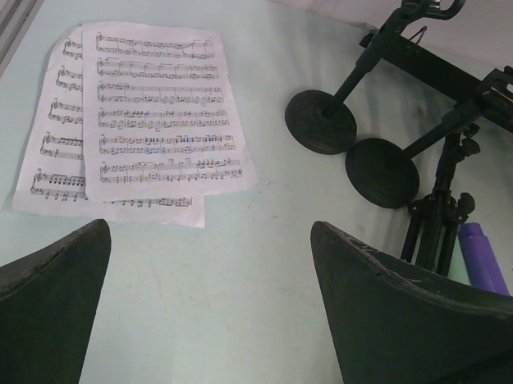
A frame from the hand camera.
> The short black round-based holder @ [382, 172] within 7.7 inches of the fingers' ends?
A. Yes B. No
B.
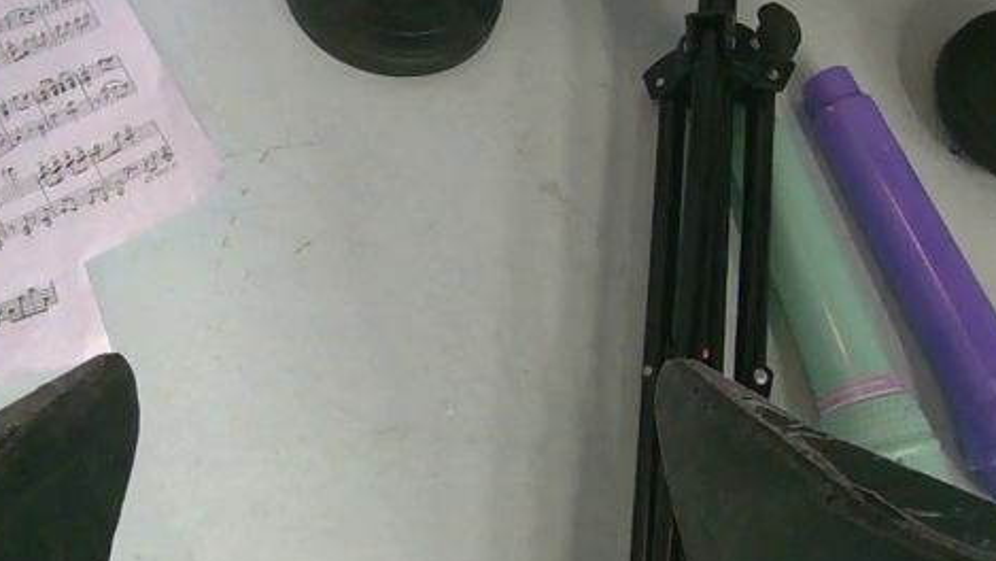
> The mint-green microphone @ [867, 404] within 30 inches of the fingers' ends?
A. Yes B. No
A.
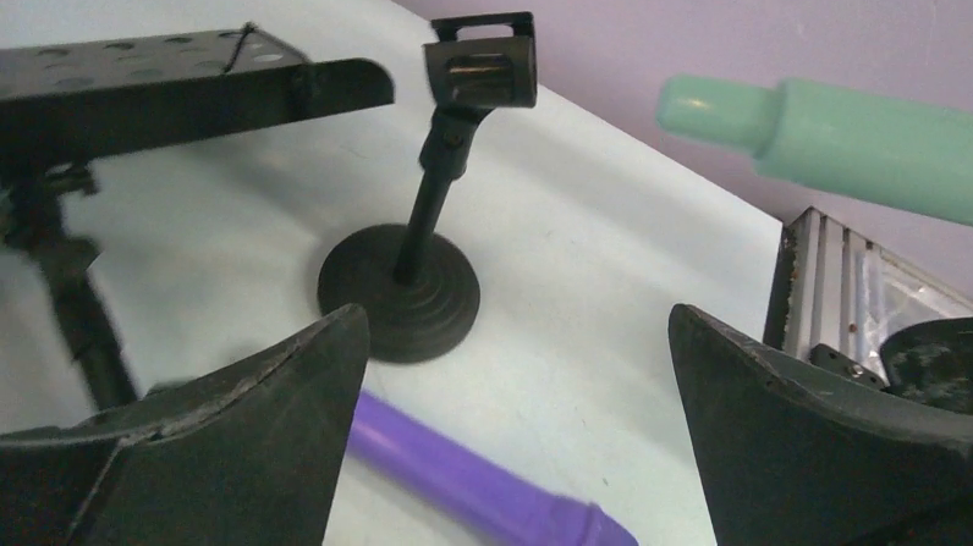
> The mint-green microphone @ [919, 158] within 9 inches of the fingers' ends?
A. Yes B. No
A.
